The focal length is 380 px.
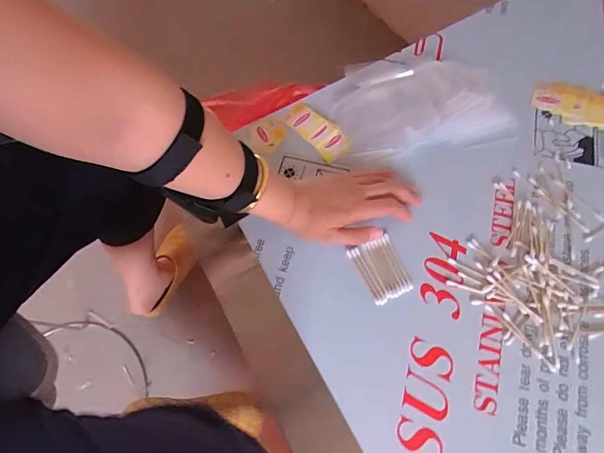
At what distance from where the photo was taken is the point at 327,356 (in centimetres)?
51.0

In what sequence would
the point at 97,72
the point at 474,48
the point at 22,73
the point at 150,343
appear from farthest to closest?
1. the point at 150,343
2. the point at 474,48
3. the point at 97,72
4. the point at 22,73

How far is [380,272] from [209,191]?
8.53 inches

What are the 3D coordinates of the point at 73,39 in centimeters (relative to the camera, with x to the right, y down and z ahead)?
(-13.5, -11.0, 21.8)

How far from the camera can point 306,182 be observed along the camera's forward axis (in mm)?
474

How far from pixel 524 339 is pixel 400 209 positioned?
191mm

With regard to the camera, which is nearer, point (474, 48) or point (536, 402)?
point (536, 402)

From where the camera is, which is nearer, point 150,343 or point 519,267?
point 519,267

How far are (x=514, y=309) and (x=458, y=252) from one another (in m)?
0.084

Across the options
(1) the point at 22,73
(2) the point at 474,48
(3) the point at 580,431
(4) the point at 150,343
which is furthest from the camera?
(4) the point at 150,343

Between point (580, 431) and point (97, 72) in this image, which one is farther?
point (580, 431)

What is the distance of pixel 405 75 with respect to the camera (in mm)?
533

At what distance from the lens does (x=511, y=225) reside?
1.549 ft

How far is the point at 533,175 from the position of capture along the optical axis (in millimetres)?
500

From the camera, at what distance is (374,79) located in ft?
1.793

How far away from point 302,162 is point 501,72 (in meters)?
0.563

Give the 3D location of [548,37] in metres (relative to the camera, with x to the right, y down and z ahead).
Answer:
(0.450, -0.347, 0.719)

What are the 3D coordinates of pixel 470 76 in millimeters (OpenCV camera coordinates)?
(233, -208, 539)

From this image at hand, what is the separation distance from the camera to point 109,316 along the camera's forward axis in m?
0.889

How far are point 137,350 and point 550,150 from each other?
87.0 centimetres

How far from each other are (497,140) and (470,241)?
15.2cm

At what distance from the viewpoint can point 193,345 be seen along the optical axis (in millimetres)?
864

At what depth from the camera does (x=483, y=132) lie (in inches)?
20.32
